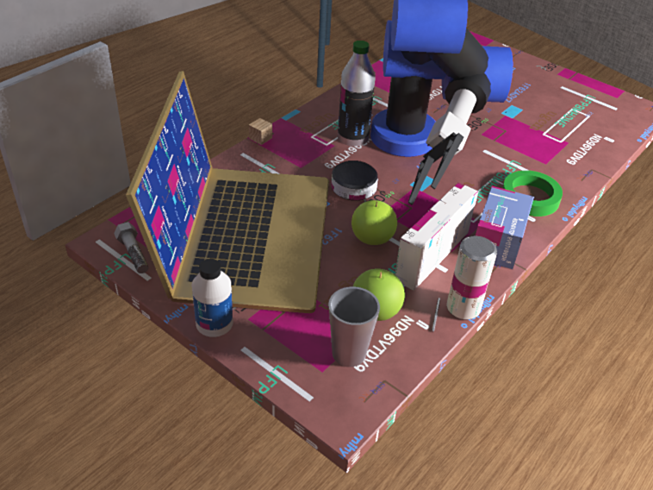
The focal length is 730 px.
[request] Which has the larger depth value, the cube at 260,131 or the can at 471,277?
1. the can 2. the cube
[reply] 2. the cube
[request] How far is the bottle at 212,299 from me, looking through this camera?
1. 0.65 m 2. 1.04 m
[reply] 2. 1.04 m
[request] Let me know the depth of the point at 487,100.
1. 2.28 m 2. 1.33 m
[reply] 2. 1.33 m
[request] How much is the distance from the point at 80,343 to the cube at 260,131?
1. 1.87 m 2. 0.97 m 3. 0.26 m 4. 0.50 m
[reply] 2. 0.97 m
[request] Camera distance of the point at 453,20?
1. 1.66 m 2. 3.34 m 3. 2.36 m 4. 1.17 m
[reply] 4. 1.17 m
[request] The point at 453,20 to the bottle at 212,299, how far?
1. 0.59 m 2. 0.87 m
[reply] 1. 0.59 m
